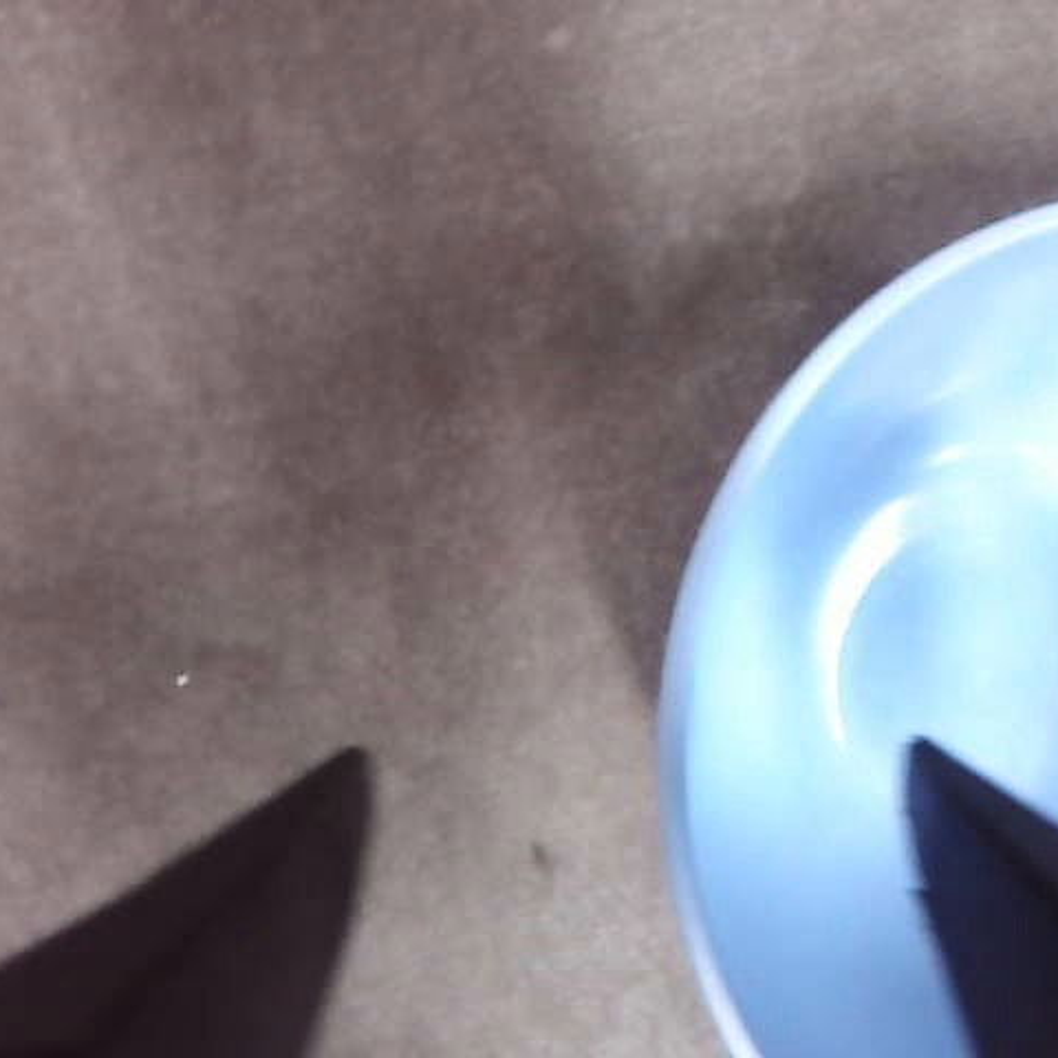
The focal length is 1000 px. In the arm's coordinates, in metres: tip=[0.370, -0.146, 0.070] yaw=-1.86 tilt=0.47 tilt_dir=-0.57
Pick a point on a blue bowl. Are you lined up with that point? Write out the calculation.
Blue bowl: pixel (1017, 530)
Going straight down, the gripper lands at: (648, 770)
Error right in the image ≈ 0.068 m
Error up in the image ≈ 0.034 m
Image right, in the arm's axes = (cos(yaw), sin(yaw)) = (cos(-1.86), sin(-1.86)) = (-0.285, -0.958)
Image up, in the arm's axes = (-sin(yaw), cos(yaw)) = (0.958, -0.285)
Move = error right × image right + error up × image up = 0.068 × (-0.285, -0.958) + 0.034 × (0.958, -0.285) = (0.013, -0.075) m
Goal = tip + move = (0.370, -0.146) + (0.013, -0.075) = (0.383, -0.221) m
Length of the move = √(0.013² + (-0.075)²) = 0.076 m
Lined up (within 0.02 m)? 0.076 ≥ 0.02, so no
